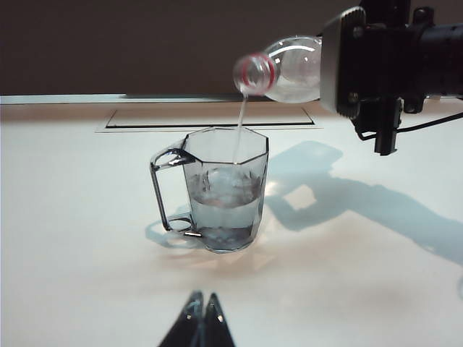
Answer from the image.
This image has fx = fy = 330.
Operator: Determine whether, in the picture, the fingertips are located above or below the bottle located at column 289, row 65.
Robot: Below.
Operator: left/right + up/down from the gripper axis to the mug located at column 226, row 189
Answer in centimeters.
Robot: 0.2 centimeters to the left, 6.7 centimeters down.
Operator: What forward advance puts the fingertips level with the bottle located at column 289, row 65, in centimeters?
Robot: 21.9 centimeters.
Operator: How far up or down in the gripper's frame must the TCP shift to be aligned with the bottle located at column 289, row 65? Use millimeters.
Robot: 26 millimeters up.
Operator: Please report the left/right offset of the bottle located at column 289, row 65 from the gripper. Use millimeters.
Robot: 50 millimeters to the right.
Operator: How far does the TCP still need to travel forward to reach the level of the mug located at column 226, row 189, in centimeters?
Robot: 17.3 centimeters.
